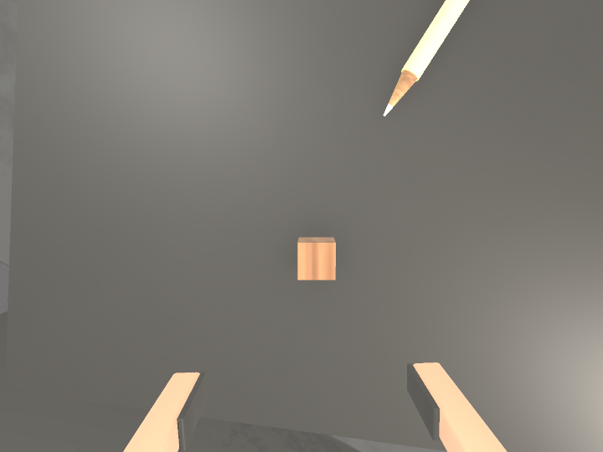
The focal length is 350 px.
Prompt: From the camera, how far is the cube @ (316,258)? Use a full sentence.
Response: From the lens, the cube @ (316,258) is about 15.5 cm away.

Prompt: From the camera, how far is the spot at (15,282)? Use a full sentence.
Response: From the lens, the spot at (15,282) is about 17.8 cm away.

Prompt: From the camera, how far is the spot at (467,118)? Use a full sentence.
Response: From the lens, the spot at (467,118) is about 16.3 cm away.

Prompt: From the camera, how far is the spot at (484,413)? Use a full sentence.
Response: From the lens, the spot at (484,413) is about 17.8 cm away.

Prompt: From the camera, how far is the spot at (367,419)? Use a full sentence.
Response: From the lens, the spot at (367,419) is about 18.1 cm away.

